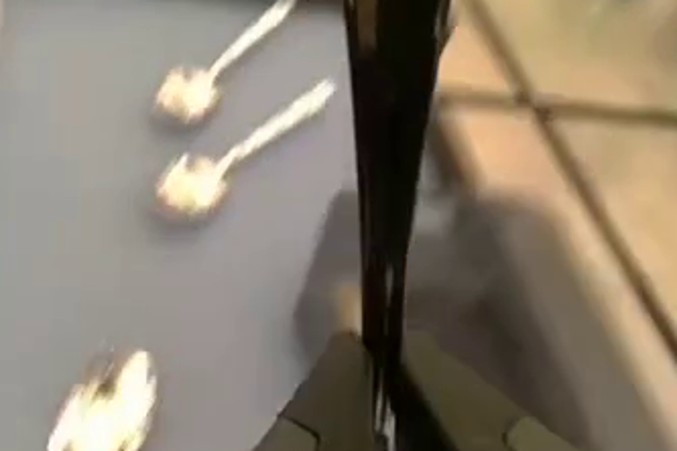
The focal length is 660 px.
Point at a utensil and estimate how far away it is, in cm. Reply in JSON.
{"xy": [108, 413], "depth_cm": 30.2}
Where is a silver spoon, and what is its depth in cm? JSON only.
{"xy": [190, 189], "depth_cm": 38.7}
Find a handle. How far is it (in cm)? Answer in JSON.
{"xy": [312, 100], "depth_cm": 47.7}
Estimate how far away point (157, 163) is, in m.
0.401
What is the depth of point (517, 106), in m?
2.138
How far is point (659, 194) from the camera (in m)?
2.069
